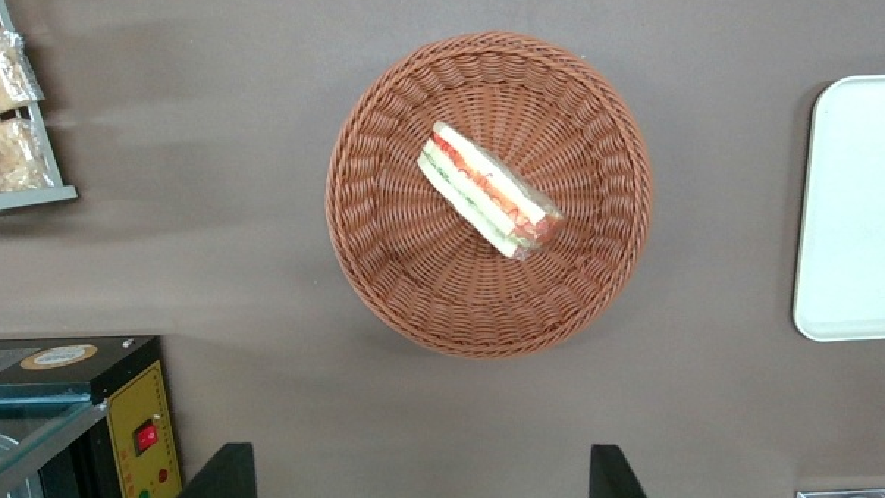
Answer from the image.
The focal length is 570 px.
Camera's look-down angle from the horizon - 79 degrees
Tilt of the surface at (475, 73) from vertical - 29 degrees
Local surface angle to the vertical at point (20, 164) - 77 degrees
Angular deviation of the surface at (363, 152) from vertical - 29 degrees
